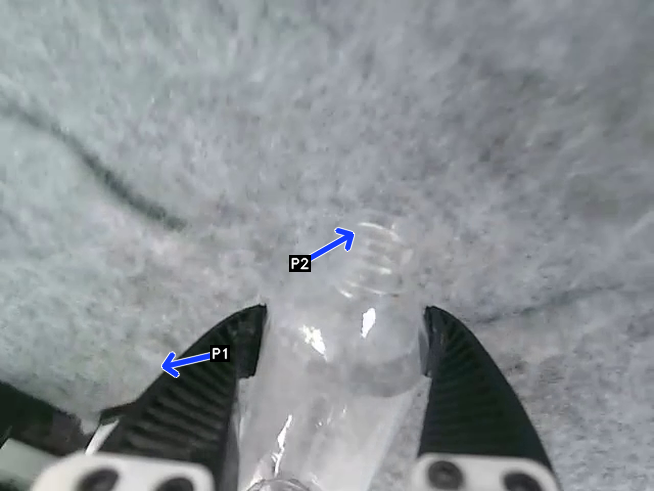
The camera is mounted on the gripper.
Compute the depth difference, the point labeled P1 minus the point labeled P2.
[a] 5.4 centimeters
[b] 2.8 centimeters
a
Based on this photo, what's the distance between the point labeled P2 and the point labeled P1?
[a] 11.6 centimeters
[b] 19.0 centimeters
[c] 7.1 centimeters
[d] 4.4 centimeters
a
